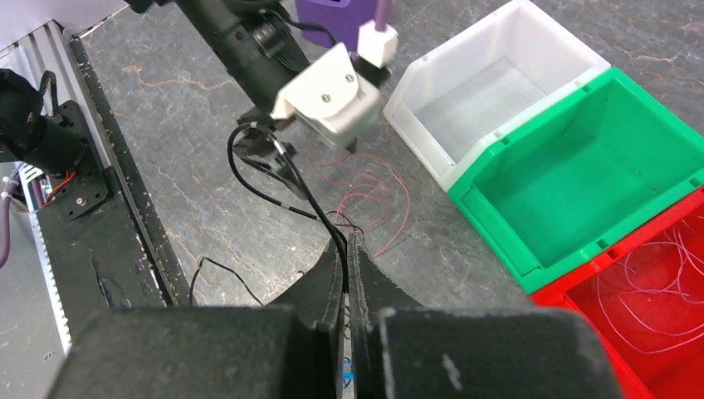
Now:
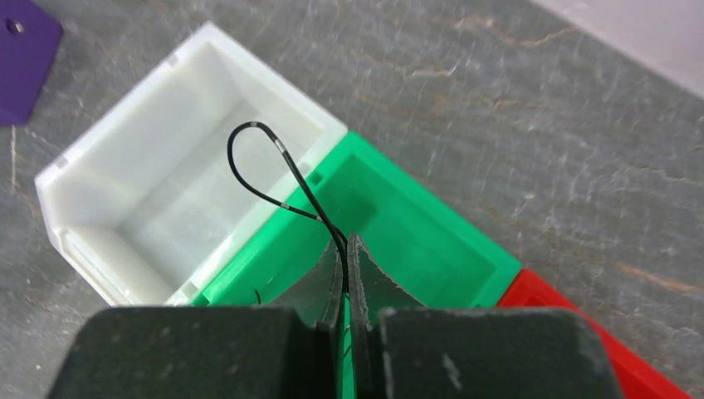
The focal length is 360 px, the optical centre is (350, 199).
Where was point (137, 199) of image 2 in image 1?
[427, 101]
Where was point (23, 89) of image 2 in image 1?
hidden
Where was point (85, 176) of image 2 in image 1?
[428, 71]
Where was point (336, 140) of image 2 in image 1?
[603, 70]
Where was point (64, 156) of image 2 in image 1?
[427, 55]
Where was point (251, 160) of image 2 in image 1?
[505, 94]
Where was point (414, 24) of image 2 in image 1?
[645, 23]
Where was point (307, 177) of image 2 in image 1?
[580, 88]
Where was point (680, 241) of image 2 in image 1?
out of view
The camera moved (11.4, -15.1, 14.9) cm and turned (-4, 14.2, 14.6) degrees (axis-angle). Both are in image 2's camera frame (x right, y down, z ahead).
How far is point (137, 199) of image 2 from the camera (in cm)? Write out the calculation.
In image 1: (427, 101)
Lens distortion: small
Without the rotation = (427, 101) rotated by (4, -14.2, -14.6) degrees = (308, 70)
Shift in x = 308 - 137 = 171 px
Pixels from centre = 308 - 350 = -42 px
Depth = (focal length · move right - pixels from centre · move ahead) / shift = (360 · 11.4 - (-42) · 14.9) / 171 = (4104 - (-625.8)) / 171 = 4729.8 / 171 = 27.7 cm
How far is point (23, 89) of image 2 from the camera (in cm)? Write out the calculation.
In image 1: hidden, so can't triangulate
Depth by eye ≈ 29.6 cm
